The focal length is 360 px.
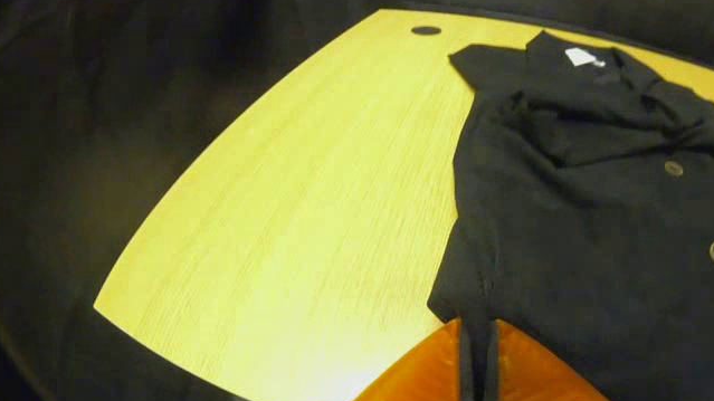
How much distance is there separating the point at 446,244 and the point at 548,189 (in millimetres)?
93

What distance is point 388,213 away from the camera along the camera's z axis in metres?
0.252

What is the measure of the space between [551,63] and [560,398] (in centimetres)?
45.9

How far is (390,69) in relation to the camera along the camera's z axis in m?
0.426

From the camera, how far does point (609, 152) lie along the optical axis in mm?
244

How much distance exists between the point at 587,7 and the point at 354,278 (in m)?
0.838

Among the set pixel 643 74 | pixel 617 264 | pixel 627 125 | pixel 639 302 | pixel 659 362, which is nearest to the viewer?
pixel 659 362

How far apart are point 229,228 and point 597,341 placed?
25.9 centimetres

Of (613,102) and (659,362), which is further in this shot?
(613,102)

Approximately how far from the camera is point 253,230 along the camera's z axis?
258mm

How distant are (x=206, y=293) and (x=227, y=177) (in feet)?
0.406

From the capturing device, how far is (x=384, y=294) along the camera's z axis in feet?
0.679

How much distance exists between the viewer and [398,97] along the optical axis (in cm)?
36.9

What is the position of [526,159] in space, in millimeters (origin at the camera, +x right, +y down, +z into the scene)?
(133, -37, 253)

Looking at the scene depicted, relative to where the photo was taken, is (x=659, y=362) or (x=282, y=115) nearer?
(x=659, y=362)

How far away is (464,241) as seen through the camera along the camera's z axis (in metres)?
0.215

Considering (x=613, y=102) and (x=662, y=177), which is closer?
(x=662, y=177)

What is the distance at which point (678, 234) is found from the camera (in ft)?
0.584

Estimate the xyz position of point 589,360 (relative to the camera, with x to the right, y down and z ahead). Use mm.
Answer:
(112, 102, 141)

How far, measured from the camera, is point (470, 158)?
0.263 meters

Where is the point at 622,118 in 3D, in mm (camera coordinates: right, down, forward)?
(245, -88, 255)

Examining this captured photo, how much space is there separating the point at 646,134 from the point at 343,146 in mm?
290

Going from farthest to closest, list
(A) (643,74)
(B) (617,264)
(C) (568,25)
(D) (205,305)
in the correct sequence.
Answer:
(C) (568,25), (A) (643,74), (D) (205,305), (B) (617,264)
